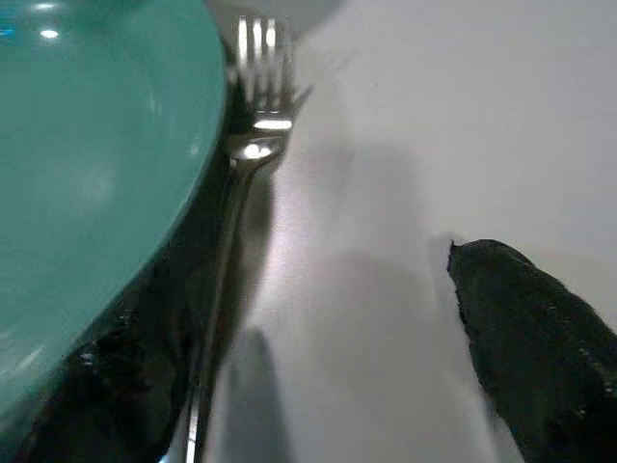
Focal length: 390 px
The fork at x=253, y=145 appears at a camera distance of 13.0 cm.
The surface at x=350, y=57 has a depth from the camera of 15.2 cm.
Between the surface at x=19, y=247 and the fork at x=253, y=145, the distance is 7.7 cm.
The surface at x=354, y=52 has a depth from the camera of 15.3 cm.
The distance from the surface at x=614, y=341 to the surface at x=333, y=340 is 6.1 cm.
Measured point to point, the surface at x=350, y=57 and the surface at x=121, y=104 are 8.8 cm apart.
